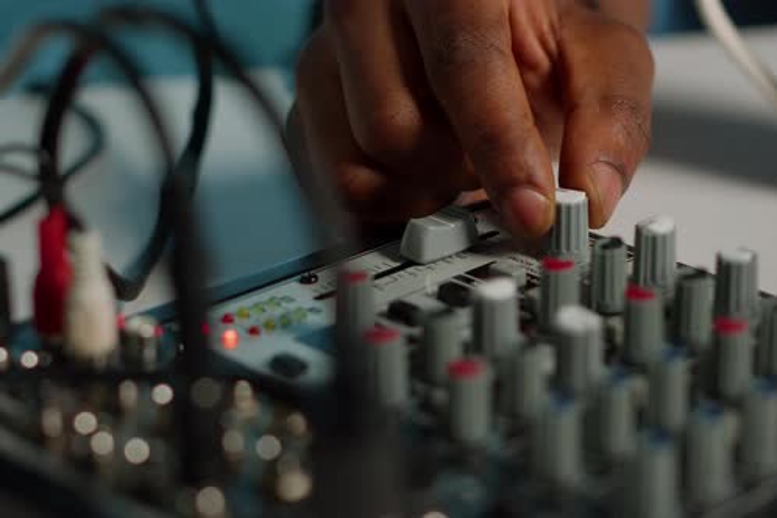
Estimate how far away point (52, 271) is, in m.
0.420
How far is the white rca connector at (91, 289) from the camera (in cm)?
40.5
